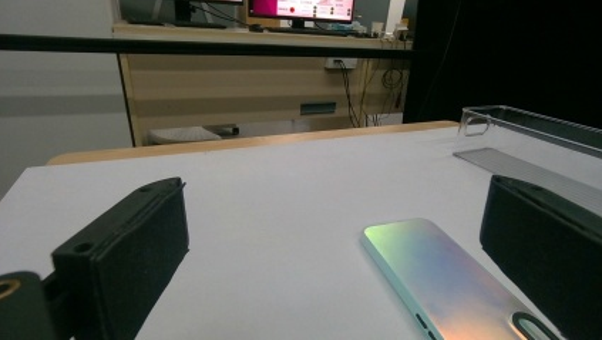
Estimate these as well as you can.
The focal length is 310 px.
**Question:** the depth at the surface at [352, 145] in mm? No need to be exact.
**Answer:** 492 mm

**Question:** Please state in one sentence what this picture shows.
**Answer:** The picture shows a shiny, iridescent smartphone lying on a white tabletop between two black gripper fingers, with a clear plastic container to the right and monitors in the background.

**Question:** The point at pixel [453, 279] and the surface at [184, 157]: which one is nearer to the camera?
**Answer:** The point at pixel [453, 279]

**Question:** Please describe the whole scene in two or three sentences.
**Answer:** Two black gripper fingers extend over a white tabletop, on which a phone with an iridescent back lies near the right finger. A clear, transparent container stands at the right side of the table. In the background, there are monitors on another desk, with cables hanging below it.

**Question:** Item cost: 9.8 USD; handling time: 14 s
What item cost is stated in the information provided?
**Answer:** The stated item cost is 9.8 USD.

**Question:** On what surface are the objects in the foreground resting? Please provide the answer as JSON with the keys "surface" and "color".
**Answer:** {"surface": "tabletop", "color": "white"}

